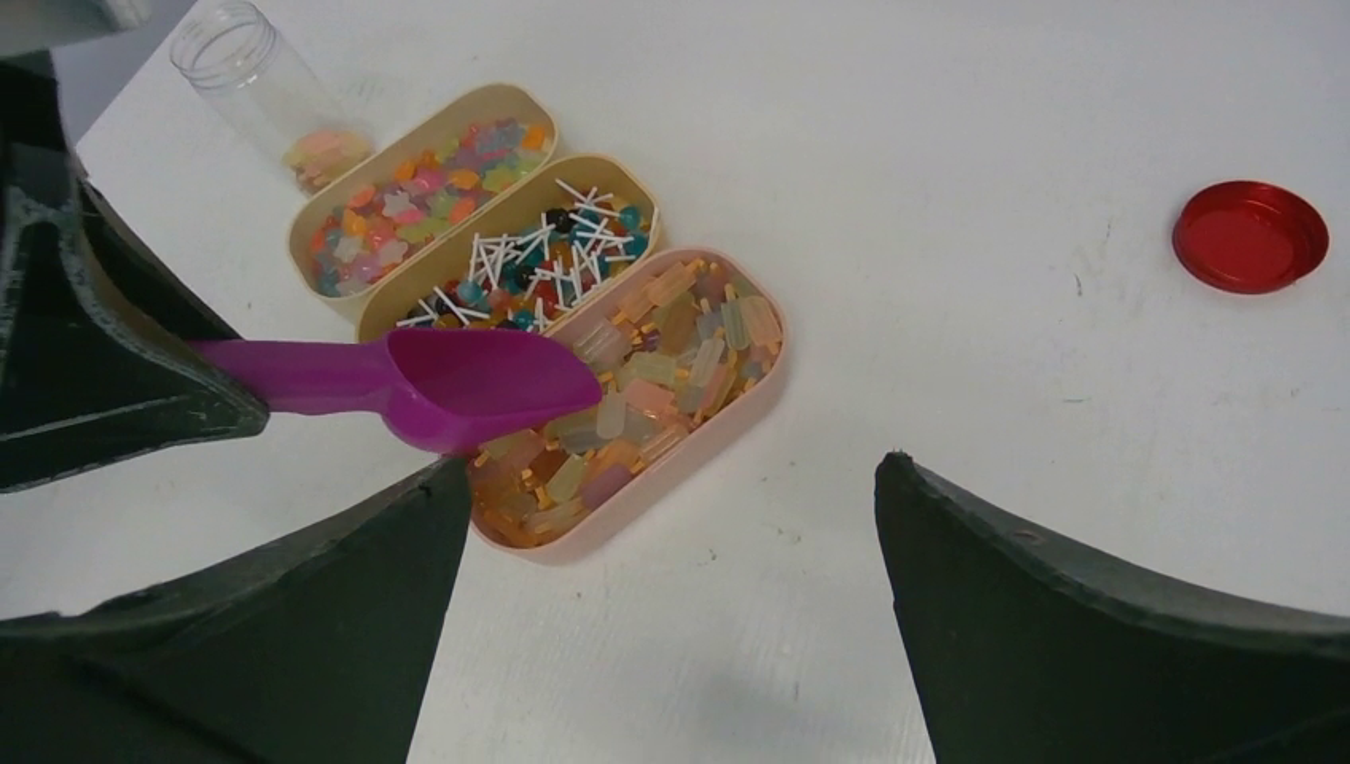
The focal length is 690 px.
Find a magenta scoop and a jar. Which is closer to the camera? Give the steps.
Magenta scoop: pixel (462, 385), depth ≈ 30.6 cm
Jar: pixel (245, 70), depth ≈ 41.8 cm
Comparison: 30.6 < 41.8
Closer: magenta scoop
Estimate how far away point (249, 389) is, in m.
0.235
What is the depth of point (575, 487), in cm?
35.5
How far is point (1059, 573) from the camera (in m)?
0.084
